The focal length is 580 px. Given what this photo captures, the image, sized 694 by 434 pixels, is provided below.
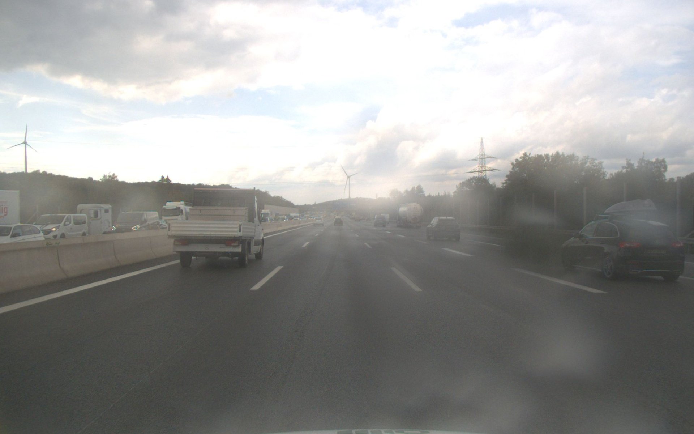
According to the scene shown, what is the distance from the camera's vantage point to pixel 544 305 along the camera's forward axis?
10098mm

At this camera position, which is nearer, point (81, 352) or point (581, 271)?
point (81, 352)

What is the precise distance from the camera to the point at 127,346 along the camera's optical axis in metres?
6.71

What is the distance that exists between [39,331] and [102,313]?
145 cm

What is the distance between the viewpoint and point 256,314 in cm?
903

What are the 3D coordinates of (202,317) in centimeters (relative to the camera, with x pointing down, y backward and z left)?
(147, -871, 224)

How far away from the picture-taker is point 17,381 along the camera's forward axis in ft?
17.3

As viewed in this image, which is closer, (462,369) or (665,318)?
(462,369)

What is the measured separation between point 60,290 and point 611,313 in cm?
1036

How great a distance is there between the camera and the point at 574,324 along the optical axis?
827cm

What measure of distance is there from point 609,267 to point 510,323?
832cm

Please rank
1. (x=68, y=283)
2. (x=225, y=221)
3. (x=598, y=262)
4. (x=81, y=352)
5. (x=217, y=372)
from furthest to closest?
(x=598, y=262), (x=225, y=221), (x=68, y=283), (x=81, y=352), (x=217, y=372)

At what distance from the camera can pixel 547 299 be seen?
10992 millimetres

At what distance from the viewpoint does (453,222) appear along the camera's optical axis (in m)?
39.3

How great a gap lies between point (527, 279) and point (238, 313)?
26.2ft

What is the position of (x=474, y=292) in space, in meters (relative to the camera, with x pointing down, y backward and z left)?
(1.55, -12.11, -2.54)

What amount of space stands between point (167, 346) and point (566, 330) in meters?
5.25

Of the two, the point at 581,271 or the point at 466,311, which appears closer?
the point at 466,311

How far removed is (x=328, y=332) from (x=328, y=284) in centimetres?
540

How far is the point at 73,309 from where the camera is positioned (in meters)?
9.39

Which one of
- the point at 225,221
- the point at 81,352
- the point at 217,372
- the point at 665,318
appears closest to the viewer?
the point at 217,372

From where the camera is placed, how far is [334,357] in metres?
6.28

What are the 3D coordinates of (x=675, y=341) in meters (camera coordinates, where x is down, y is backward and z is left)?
(1.49, -7.16, -3.96)
